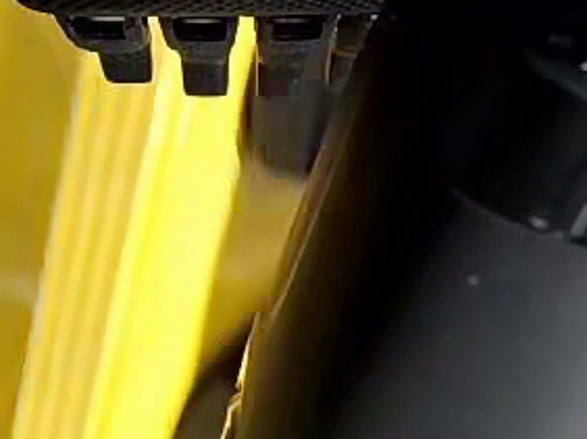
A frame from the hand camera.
Give me the depth of the spot at (290, 360).
[A] 138 mm
[B] 255 mm
[C] 75 mm
[D] 473 mm
[C]
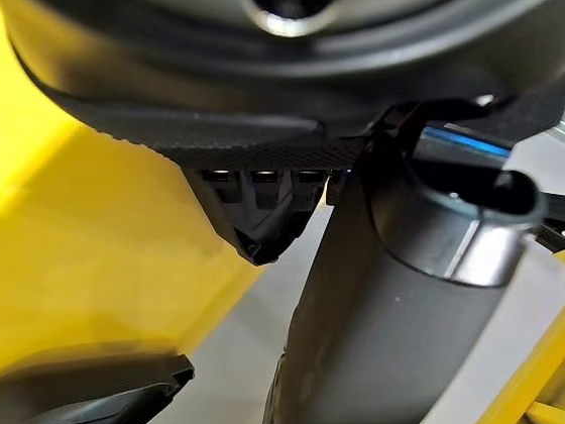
Give me the depth of the spot at (460, 144).
[A] 32 mm
[B] 95 mm
[C] 55 mm
[D] 19 mm
[C]
